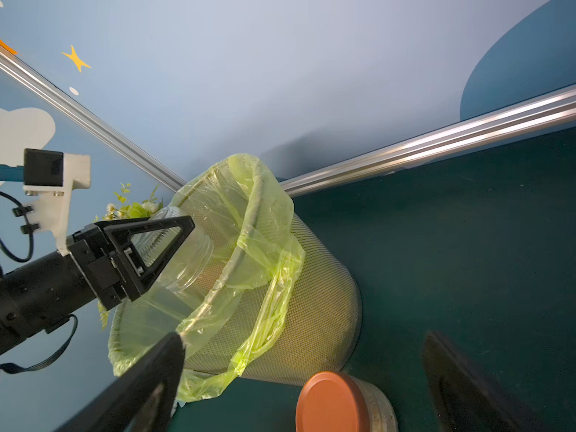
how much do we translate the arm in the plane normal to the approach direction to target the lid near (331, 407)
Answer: Right 3.7 cm / down 21.5 cm.
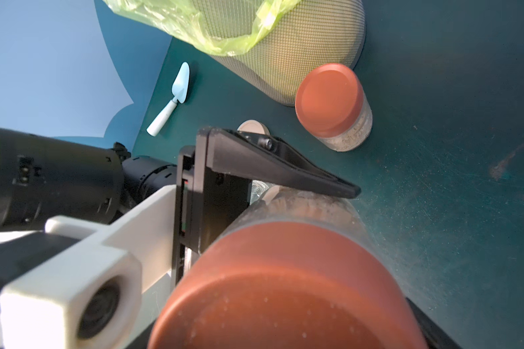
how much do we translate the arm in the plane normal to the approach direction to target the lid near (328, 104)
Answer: Right 5.1 cm / up 5.1 cm.
